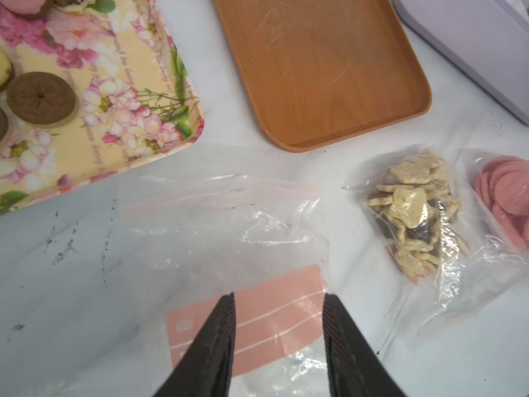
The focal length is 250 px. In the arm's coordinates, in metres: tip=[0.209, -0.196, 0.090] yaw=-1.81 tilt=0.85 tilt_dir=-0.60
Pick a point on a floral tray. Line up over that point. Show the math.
Floral tray: pixel (108, 49)
Spot straight below the gripper: (236, 286)
Offset right in the picture ~ -0.100 m
Offset up in the picture ~ 0.149 m
Picture right, in the arm's axes = (cos(yaw), sin(yaw)) = (cos(-1.81), sin(-1.81)) = (-0.237, -0.972)
Picture up, in the arm's axes = (-sin(yaw), cos(yaw)) = (0.972, -0.237)
Move = offset right * picture right + offset up * picture up = -0.100 * (-0.237, -0.972) + 0.149 * (0.972, -0.237) = (0.169, 0.062) m
New position = tip + move = (0.209, -0.196) + (0.169, 0.062) = (0.378, -0.134) m
Distance to move = sqrt(0.169**2 + 0.062**2) = 0.180 m
Lined up before the move (within 0.02 m)? 0.180 >= 0.02, so no
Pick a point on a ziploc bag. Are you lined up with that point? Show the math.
Ziploc bag: pixel (221, 235)
Spot straight below the gripper: (236, 286)
Offset right in the picture ~ -0.012 m
Offset up in the picture ~ 0.031 m
Picture right, in the arm's axes = (cos(yaw), sin(yaw)) = (cos(-1.81), sin(-1.81)) = (-0.237, -0.972)
Picture up, in the arm's axes = (-sin(yaw), cos(yaw)) = (0.972, -0.237)
Move = offset right * picture right + offset up * picture up = -0.012 * (-0.237, -0.972) + 0.031 * (0.972, -0.237) = (0.033, 0.004) m
New position = tip + move = (0.209, -0.196) + (0.033, 0.004) = (0.242, -0.192) m
Distance to move = sqrt(0.033**2 + 0.004**2) = 0.033 m
Lined up (within 0.02 m)? 0.033 >= 0.02, so no
